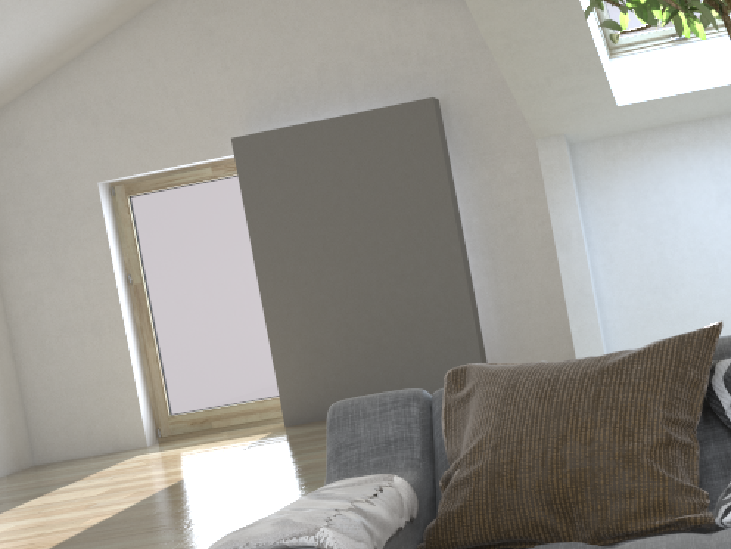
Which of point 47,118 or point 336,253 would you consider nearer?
point 336,253

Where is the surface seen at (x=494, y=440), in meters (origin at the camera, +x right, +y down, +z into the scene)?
(0.23, 0.29, 2.31)

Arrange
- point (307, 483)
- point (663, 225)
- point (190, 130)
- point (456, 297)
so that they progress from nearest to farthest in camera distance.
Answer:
point (307, 483) < point (663, 225) < point (456, 297) < point (190, 130)

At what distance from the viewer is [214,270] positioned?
10.9 metres

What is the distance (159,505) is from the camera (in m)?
7.07

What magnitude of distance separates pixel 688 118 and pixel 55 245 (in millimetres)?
5282

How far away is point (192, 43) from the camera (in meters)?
10.7

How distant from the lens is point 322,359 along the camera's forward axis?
1014 centimetres

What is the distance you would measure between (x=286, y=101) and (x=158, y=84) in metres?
1.06

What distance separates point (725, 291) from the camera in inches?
344

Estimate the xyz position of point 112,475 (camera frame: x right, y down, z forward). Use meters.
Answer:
(-1.66, 1.34, 9.11)

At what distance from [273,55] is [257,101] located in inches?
14.9

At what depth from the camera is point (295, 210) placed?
10.2 meters

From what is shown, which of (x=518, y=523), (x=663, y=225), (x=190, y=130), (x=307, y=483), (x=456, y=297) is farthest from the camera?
(x=190, y=130)

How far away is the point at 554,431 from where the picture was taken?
2.25 metres

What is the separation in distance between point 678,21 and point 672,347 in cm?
95

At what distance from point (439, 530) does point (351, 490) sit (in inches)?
7.0

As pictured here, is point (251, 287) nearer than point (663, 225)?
No

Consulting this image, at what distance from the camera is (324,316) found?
10124mm

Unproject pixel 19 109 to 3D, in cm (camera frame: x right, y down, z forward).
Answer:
(-274, -132, 1111)

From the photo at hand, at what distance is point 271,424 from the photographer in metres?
10.7

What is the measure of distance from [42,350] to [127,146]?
70.9 inches

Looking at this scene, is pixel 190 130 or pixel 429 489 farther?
pixel 190 130
